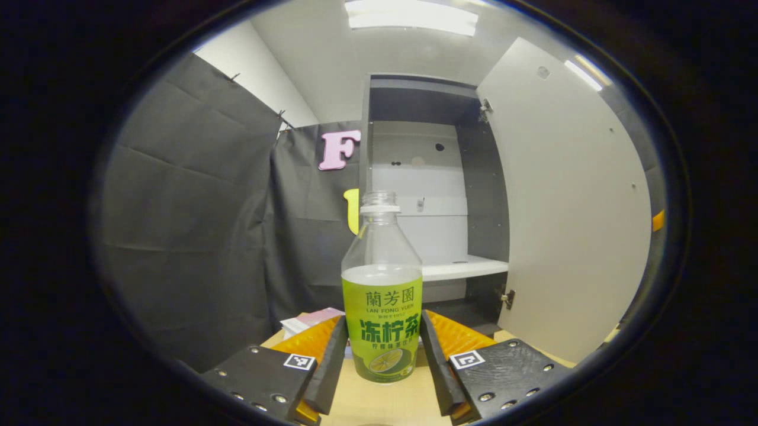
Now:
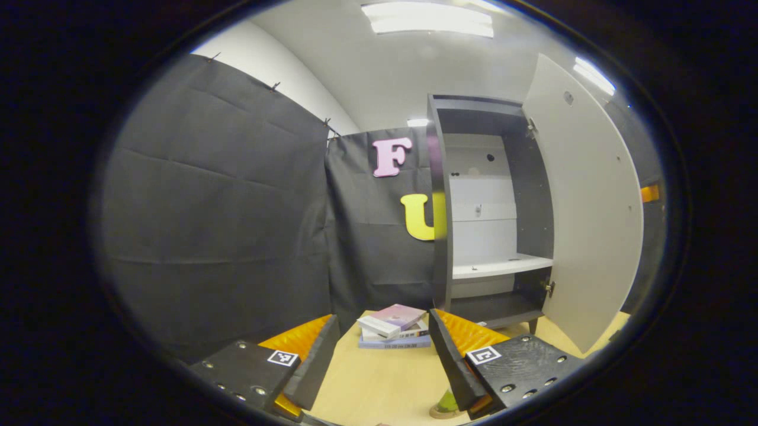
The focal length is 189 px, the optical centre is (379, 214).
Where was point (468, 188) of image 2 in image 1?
[410, 179]
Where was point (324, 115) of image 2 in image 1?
[280, 107]
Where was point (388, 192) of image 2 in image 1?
[331, 186]
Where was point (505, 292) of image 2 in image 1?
[455, 299]
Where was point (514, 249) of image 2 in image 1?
[465, 250]
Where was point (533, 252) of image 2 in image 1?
[485, 254]
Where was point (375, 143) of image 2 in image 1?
[325, 135]
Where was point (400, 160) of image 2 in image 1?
[348, 152]
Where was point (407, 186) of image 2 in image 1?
[351, 180]
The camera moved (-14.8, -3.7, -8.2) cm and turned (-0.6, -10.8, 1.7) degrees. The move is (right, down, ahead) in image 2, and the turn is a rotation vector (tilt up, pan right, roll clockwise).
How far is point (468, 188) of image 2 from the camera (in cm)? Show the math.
Match in image 1: (410, 179)
Lens distortion: too large to triangulate
Depth ≈ 74.1 cm
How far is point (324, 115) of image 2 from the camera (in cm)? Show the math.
Match in image 1: (280, 107)
Lens distortion: too large to triangulate
Depth ≈ 206.5 cm
